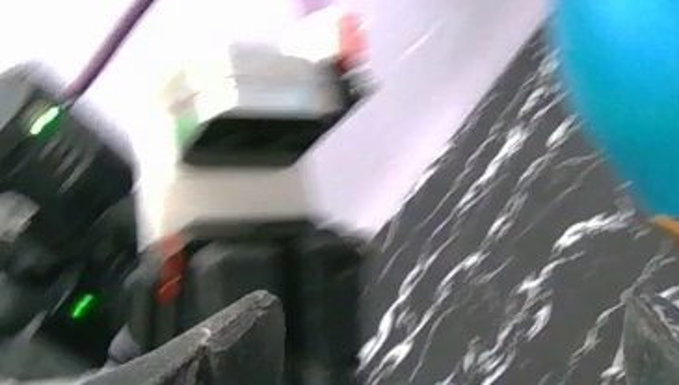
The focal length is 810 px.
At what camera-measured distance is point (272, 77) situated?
24.7 centimetres

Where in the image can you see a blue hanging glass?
(670, 69)

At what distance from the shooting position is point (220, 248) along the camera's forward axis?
25.4 cm

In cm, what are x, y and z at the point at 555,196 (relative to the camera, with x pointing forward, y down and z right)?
(66.3, 0.3, 18.3)

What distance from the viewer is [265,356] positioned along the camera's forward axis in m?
0.14

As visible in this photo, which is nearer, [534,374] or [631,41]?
[631,41]

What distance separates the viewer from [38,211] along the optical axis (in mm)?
306

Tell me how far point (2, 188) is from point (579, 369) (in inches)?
15.14

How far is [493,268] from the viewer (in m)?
0.67

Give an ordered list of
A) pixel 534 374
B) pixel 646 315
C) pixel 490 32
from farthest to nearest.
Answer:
pixel 490 32, pixel 534 374, pixel 646 315

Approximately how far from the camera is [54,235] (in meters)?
0.31

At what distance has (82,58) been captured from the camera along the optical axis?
74.8 centimetres

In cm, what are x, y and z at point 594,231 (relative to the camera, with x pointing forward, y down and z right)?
(60.1, 3.0, 19.8)

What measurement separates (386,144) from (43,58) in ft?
1.06

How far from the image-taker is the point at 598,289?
0.56 meters

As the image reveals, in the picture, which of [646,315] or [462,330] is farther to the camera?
[462,330]

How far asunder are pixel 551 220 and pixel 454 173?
0.17m

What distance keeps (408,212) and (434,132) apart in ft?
0.32
